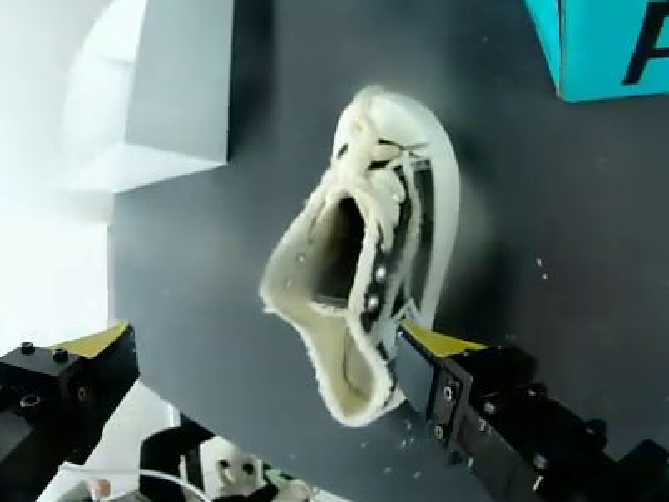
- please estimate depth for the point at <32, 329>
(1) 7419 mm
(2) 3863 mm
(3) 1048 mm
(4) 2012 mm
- (3) 1048 mm
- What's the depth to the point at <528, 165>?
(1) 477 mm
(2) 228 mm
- (2) 228 mm
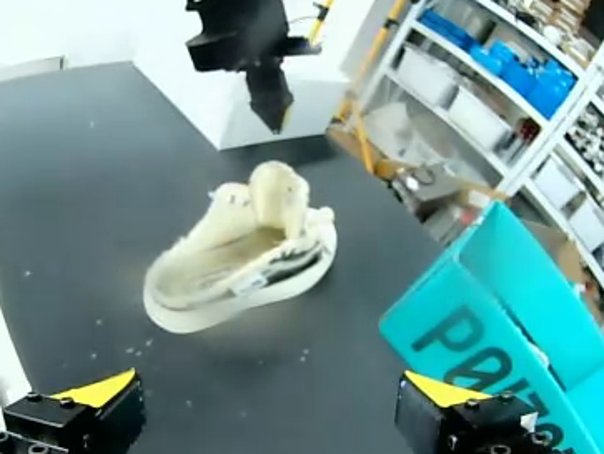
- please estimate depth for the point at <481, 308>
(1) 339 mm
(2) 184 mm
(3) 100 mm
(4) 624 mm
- (1) 339 mm
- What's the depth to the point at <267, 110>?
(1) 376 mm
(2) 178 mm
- (1) 376 mm
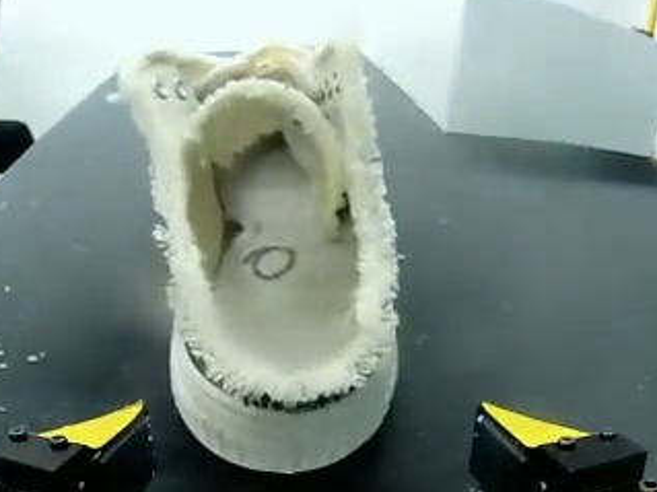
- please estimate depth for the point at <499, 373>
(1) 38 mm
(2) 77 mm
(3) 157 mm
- (3) 157 mm
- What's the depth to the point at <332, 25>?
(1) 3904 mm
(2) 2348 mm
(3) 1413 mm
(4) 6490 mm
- (3) 1413 mm
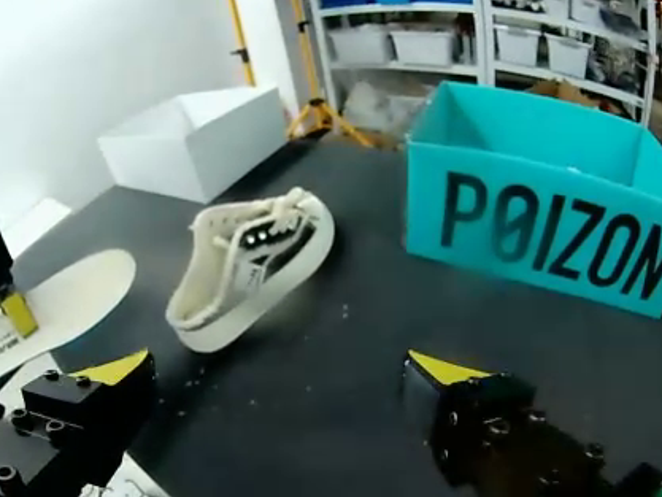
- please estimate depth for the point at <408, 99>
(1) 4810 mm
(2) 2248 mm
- (2) 2248 mm
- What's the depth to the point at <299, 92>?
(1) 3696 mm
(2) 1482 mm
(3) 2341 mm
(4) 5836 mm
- (3) 2341 mm
